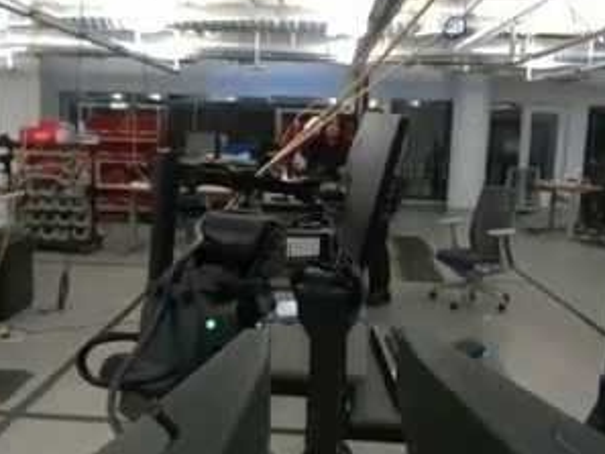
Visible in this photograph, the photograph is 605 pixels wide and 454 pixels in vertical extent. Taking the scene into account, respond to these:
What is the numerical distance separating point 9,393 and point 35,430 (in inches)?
16.13

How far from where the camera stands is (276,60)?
5.40 m

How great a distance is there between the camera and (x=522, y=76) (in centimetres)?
519.8

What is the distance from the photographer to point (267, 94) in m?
5.51

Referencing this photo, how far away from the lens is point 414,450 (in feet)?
0.31

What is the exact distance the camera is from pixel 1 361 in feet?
11.24

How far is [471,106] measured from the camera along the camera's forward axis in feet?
17.04

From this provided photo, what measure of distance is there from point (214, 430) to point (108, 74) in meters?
5.80

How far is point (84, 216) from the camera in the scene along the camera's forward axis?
18.176ft

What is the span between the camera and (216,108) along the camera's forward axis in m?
5.47

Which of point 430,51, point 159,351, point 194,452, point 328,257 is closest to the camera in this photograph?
point 194,452

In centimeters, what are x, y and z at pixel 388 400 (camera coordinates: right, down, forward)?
(16.4, 33.5, 127.5)

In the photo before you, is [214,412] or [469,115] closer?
[214,412]

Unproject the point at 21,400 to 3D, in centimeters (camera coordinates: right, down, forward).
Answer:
(-132.4, 81.4, 302.5)

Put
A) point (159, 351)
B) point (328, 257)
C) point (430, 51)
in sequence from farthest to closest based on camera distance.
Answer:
point (430, 51), point (328, 257), point (159, 351)

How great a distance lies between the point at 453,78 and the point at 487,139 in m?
0.55

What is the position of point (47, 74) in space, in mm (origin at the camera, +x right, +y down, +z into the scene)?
(-2135, -1279, 5459)

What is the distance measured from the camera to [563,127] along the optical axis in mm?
5254

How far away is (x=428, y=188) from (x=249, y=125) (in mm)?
1556

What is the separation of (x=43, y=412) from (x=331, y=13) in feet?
12.07

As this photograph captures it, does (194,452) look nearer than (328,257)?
Yes

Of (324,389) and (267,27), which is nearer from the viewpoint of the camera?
(324,389)

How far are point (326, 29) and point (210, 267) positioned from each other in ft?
16.39
